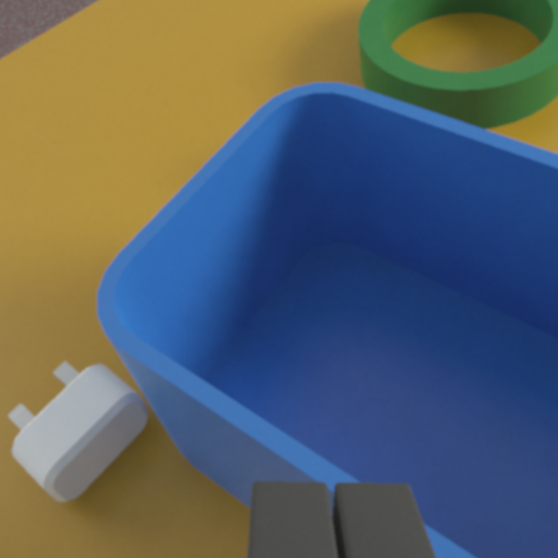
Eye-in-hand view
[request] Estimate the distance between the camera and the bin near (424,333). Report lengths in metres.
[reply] 0.269 m.
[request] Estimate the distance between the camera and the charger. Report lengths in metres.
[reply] 0.247 m.
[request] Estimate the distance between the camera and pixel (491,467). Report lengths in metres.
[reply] 0.235 m.
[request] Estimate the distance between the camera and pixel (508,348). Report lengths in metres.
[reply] 0.259 m.
